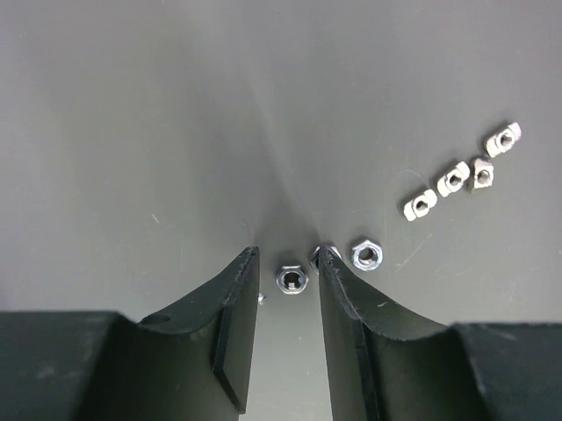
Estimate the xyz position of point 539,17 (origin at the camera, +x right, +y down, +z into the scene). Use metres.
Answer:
(0.098, -0.074, 0.130)

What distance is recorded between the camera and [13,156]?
0.141m

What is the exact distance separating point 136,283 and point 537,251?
0.184 metres

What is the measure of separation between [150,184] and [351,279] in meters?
0.093

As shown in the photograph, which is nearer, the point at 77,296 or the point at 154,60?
the point at 154,60

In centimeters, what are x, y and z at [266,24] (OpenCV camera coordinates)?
(-0.7, -7.1, 13.0)

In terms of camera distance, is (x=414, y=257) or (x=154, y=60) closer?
(x=154, y=60)

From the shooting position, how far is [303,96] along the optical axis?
5.37 inches

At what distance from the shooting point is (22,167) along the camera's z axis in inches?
5.59

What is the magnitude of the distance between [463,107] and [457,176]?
0.028 meters

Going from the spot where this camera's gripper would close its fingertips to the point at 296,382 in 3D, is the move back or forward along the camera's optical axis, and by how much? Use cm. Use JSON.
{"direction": "forward", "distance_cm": 2.2}

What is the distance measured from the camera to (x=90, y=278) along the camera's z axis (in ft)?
0.508

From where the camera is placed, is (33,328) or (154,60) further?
(154,60)

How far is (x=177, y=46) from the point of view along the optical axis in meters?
0.131

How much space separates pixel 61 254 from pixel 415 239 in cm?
15.8

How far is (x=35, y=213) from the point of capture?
0.147m

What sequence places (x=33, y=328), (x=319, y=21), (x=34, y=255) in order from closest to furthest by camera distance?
(x=33, y=328) < (x=319, y=21) < (x=34, y=255)

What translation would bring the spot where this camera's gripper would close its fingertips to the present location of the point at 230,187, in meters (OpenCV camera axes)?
(-0.024, -0.029, -0.004)

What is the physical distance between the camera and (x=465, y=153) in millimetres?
143

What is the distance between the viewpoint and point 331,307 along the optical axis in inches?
3.59

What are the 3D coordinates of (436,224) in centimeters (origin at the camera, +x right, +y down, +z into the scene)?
(6.7, 0.6, 15.1)

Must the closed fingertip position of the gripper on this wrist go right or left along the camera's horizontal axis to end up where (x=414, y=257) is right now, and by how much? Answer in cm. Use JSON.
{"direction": "right", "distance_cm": 5.7}

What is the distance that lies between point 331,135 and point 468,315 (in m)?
0.109

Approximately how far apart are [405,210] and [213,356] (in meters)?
0.109

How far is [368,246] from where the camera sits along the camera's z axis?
14.9 centimetres

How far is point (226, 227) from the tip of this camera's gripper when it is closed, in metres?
0.029

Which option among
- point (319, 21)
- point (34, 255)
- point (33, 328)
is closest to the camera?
point (33, 328)
